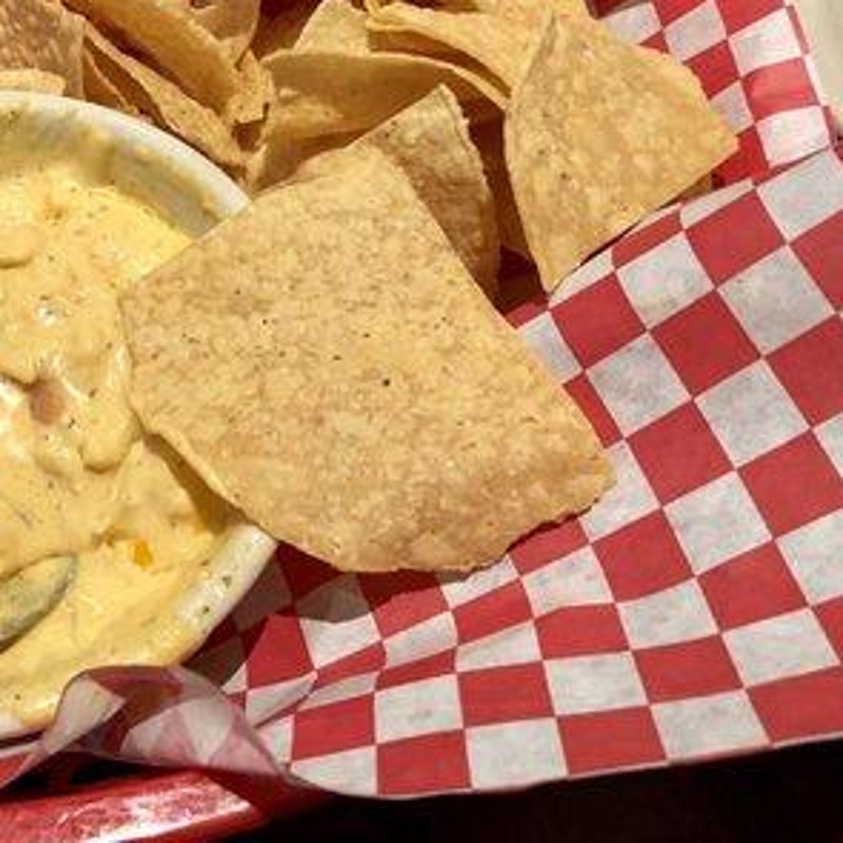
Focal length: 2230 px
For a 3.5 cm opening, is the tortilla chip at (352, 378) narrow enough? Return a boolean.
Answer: false
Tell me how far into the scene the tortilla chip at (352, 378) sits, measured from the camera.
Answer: 40.8 cm
